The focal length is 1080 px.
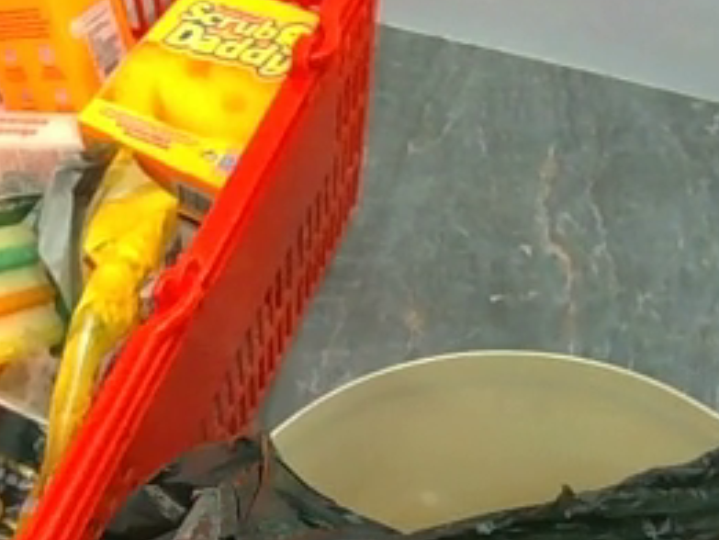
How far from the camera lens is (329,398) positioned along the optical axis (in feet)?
1.334

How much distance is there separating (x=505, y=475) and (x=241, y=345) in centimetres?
18.7

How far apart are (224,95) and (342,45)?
80mm

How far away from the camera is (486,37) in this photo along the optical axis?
0.939 m

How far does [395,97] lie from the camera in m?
0.866

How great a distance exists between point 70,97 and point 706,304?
437 mm

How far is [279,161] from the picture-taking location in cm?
52.1

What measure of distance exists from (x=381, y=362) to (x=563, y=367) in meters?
0.304

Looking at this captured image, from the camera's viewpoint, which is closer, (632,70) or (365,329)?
(365,329)

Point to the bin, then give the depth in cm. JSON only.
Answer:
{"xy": [513, 431], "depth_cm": 44.3}

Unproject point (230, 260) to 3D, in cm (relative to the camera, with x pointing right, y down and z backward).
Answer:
(-5.8, -0.4, -47.8)

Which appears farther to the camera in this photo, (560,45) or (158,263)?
(560,45)

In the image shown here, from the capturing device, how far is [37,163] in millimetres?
679

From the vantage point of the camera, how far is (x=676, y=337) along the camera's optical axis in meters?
0.713

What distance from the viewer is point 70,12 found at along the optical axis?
685 mm

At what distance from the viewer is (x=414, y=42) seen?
0.904 metres

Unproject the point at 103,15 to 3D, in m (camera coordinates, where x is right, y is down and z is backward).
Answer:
(-0.168, -0.165, -0.709)

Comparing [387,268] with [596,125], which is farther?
[596,125]
